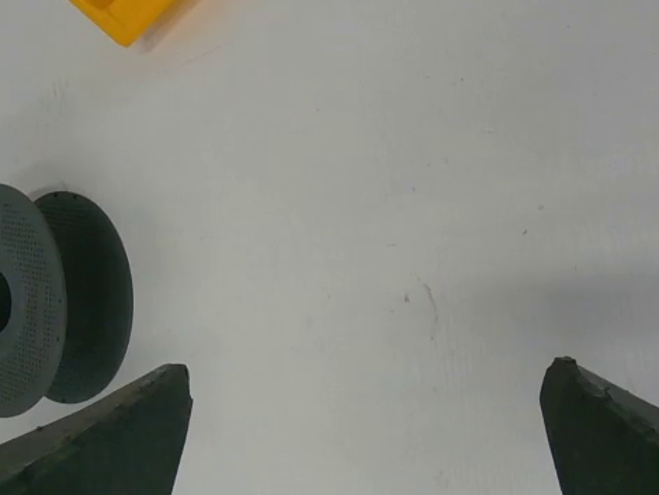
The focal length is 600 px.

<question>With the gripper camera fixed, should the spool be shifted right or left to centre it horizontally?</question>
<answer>right</answer>
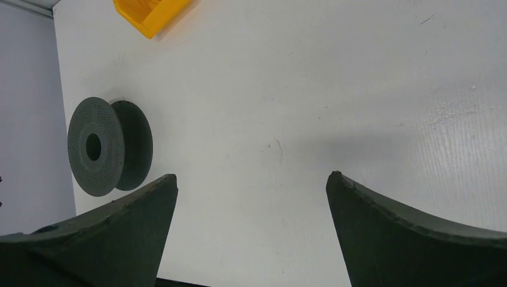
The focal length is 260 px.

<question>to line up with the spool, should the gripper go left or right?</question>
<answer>left</answer>
